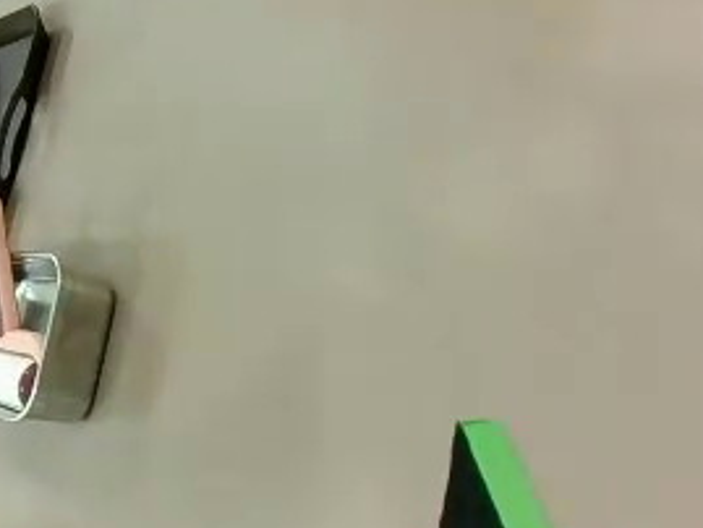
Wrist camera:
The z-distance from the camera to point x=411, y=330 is 48.9 cm.
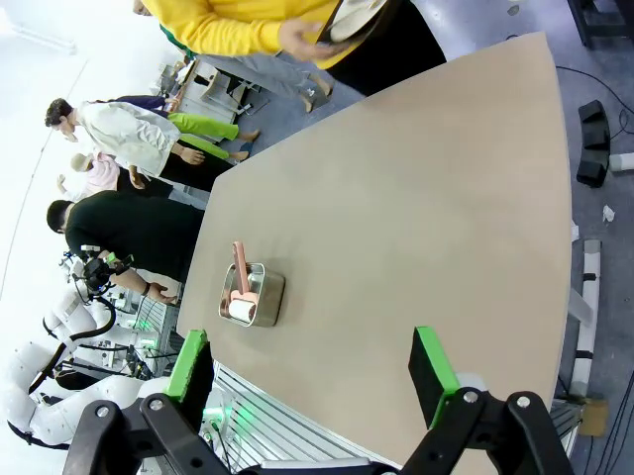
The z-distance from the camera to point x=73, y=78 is 356.3 cm.
